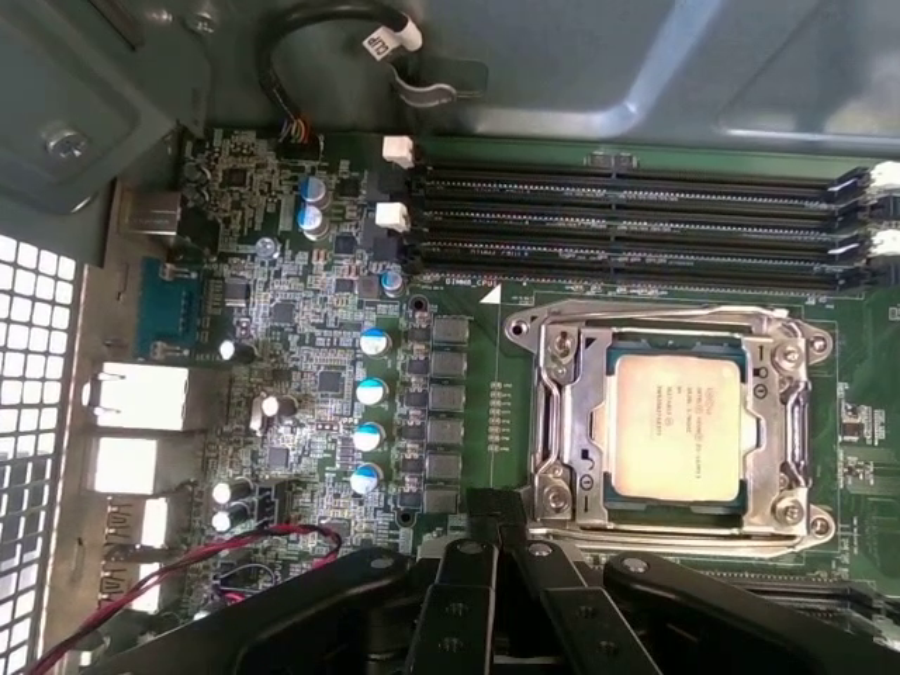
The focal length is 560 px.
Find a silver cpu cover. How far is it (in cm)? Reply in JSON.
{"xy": [670, 439], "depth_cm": 16.3}
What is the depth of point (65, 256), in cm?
13.4
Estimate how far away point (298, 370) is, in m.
0.172
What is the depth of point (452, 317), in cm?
16.9
